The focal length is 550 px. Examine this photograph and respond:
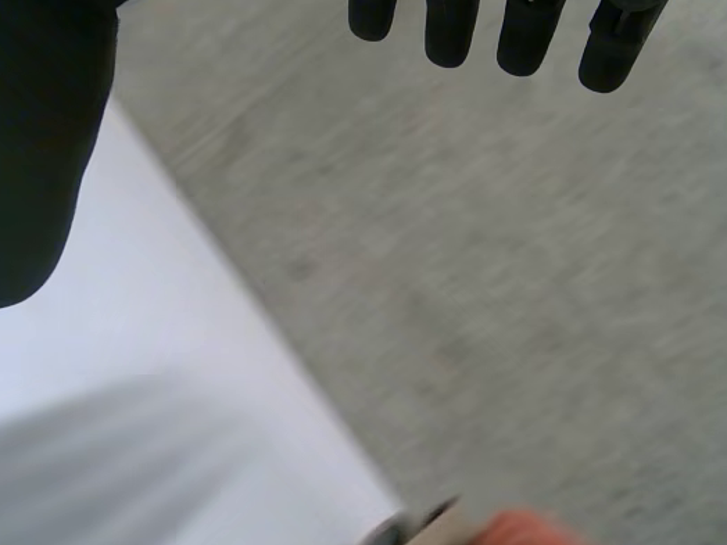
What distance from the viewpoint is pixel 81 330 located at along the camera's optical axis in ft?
1.111

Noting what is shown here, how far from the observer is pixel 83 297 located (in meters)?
0.364

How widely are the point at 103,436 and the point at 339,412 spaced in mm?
379

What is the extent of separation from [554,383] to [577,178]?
0.749 ft

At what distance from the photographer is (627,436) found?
0.597 metres

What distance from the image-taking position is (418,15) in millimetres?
637

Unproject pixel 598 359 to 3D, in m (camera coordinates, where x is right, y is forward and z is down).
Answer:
(0.255, 0.602, 0.095)

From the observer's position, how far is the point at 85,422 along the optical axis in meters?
0.292

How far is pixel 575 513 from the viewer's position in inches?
23.84

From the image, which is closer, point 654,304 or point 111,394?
point 111,394

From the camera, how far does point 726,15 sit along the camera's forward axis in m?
0.581

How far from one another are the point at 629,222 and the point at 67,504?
1.877ft

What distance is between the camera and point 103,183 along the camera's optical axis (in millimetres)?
504

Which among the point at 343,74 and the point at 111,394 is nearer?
the point at 111,394

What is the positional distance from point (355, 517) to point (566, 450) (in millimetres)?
251

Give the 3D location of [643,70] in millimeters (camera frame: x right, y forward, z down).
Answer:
(305, 595, -221)

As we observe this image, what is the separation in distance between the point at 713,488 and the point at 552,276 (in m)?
0.273

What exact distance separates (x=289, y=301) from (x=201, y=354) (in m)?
0.210

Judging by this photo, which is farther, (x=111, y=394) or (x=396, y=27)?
(x=396, y=27)

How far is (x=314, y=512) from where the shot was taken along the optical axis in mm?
447

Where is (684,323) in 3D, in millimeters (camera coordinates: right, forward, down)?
(341, 587, 54)
